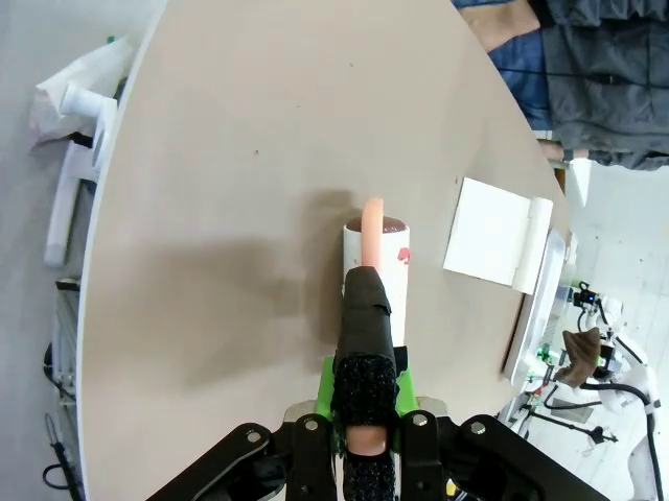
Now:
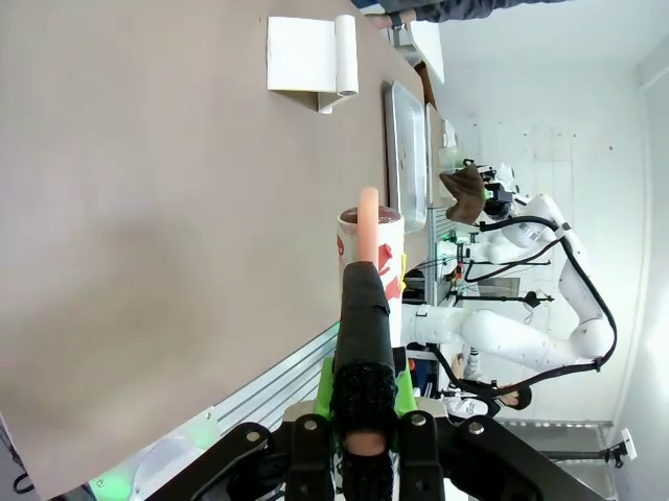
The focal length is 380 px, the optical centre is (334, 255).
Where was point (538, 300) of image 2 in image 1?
[603, 437]
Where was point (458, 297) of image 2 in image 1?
[530, 413]
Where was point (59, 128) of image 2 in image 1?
[214, 348]
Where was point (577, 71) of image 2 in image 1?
out of view
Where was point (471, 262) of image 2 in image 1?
[555, 387]
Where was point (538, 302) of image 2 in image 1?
[602, 440]
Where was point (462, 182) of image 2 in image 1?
[581, 344]
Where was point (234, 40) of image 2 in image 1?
[427, 213]
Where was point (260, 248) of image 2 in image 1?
hidden
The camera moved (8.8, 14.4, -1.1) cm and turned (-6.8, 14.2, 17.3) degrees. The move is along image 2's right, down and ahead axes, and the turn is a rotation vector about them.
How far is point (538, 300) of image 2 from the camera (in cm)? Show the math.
Match in image 1: (603, 437)
Lens distortion: too large to triangulate
Depth ≈ 243.2 cm
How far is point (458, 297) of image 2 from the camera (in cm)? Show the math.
Match in image 1: (530, 413)
Lens distortion: too large to triangulate
Depth ≈ 271.3 cm
